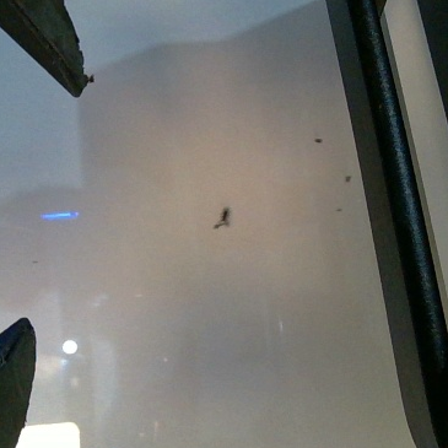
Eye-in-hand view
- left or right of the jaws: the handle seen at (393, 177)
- right
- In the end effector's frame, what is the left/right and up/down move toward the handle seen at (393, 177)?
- You'd move 32 millimetres to the right and 30 millimetres up.
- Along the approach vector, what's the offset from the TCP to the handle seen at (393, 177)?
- About 15 millimetres along the axis.
